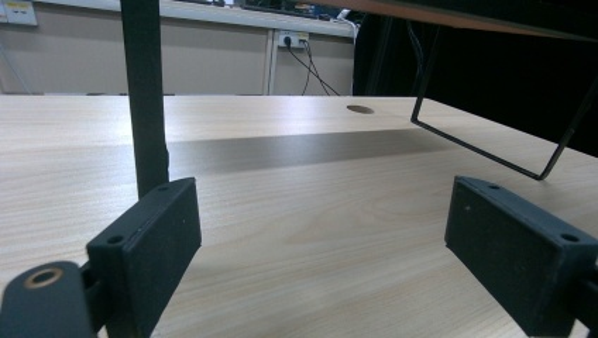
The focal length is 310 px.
| distance camera to the thin black rack leg at [144, 99] | 13.1 cm |
| distance camera to pixel [131, 244] | 6.3 cm |
| distance camera to pixel [381, 141] | 44.8 cm |
| distance camera to the tabletop at [360, 109] | 61.3 cm |
| distance camera to pixel [546, 280] | 6.7 cm |
| distance camera to pixel [267, 157] | 34.0 cm |
| camera-to-pixel [488, 197] distance | 8.4 cm |
